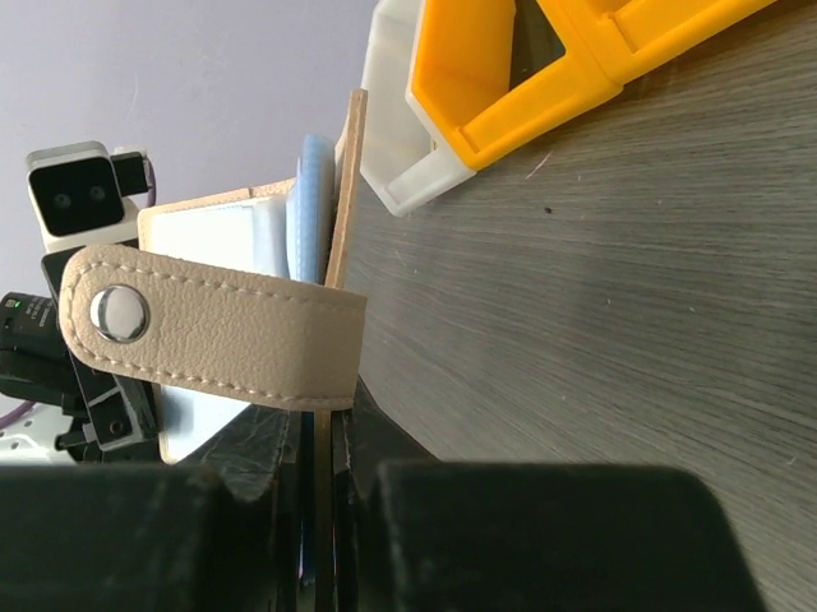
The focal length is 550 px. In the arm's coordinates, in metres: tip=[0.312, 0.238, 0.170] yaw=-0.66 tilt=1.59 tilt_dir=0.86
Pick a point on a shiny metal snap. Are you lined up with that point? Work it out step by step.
Shiny metal snap: at (119, 306)
Going straight down, the gripper lands at: (734, 469)
Gap right in the picture ≈ 0.043 m (measured in the arm's xy plane; from this camera angle, the point appears left of the landing spot)
Gap up in the picture ≈ -0.031 m (measured in the arm's xy plane; from this camera angle, the point appears above the landing spot)
Picture right, in the arm's axes = (cos(yaw), sin(yaw)) = (cos(-0.66), sin(-0.66)) = (0.790, -0.613)
Picture up, in the arm's axes = (-sin(yaw), cos(yaw)) = (0.613, 0.790)
Move = gap right × picture right + gap up × picture up = 0.043 × (0.790, -0.613) + (-0.031) × (0.613, 0.790) = (0.015, -0.051) m
New position = tip + move = (0.312, 0.238) + (0.015, -0.051) = (0.327, 0.187) m
Length of the move = √(0.015² + (-0.051)²) = 0.053 m
Lined up (within 0.02 m)? 0.053 ≥ 0.02, so no
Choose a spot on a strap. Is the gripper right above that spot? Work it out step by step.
Strap: at (250, 338)
Going straight down, the gripper lands at: (734, 469)
Gap right in the picture ≈ 0.046 m (measured in the arm's xy plane; from this camera angle, the point appears left of the landing spot)
Gap up in the picture ≈ -0.033 m (measured in the arm's xy plane; from this camera angle, the point appears above the landing spot)
Picture right, in the arm's axes = (cos(yaw), sin(yaw)) = (cos(-0.66), sin(-0.66)) = (0.790, -0.613)
Picture up, in the arm's axes = (-sin(yaw), cos(yaw)) = (0.613, 0.790)
Move = gap right × picture right + gap up × picture up = 0.046 × (0.790, -0.613) + (-0.033) × (0.613, 0.790) = (0.016, -0.054) m
New position = tip + move = (0.312, 0.238) + (0.016, -0.054) = (0.328, 0.184) m
Length of the move = √(0.016² + (-0.054)²) = 0.056 m
Lined up (within 0.02 m)? 0.056 ≥ 0.02, so no
